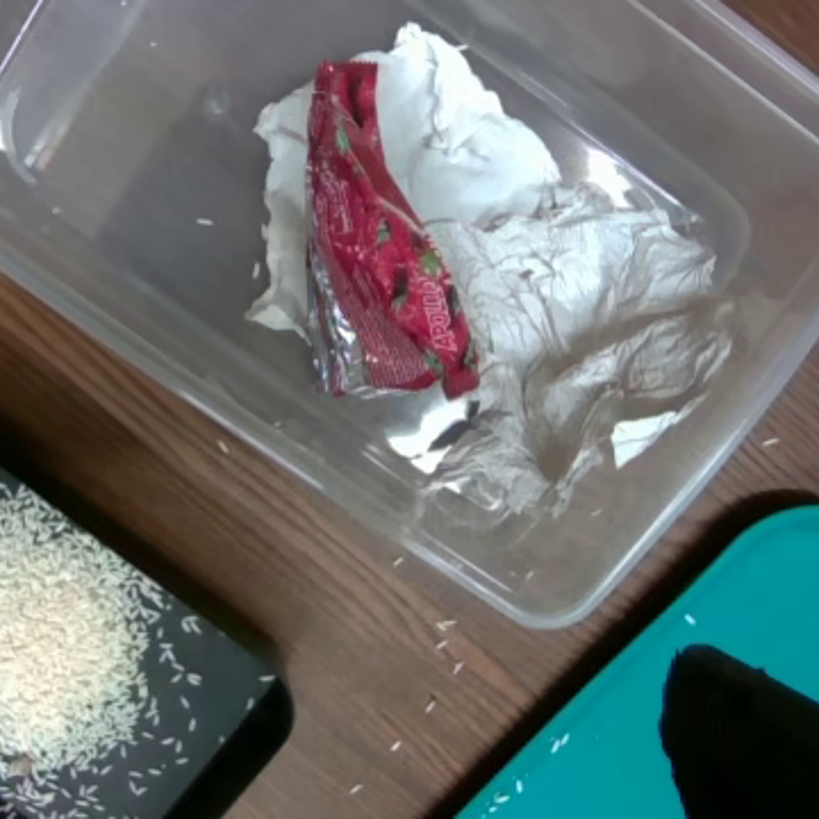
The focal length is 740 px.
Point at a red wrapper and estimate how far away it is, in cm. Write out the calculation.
Position in the image: (394, 342)
Edges: (365, 65), (399, 390)
Apparent size = √((399 - 365)² + (390 - 65)²) = 327 px
Real size ≈ 12.0 cm
Depth = focal length × real size / apparent size = 740 × 12.0 / 327 = 27.2 cm
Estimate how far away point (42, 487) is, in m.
0.346
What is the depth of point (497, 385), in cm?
30.8
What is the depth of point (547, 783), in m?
0.351
